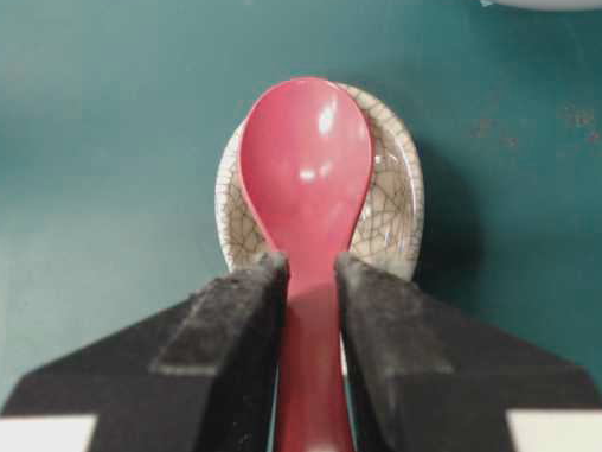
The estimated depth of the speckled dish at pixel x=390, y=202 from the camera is 229 mm.
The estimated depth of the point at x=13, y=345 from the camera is 265 mm.
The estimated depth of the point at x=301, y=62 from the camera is 273 mm.
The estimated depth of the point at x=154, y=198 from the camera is 271 mm.
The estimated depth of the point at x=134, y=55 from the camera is 294 mm.
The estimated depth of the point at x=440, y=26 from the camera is 264 mm.
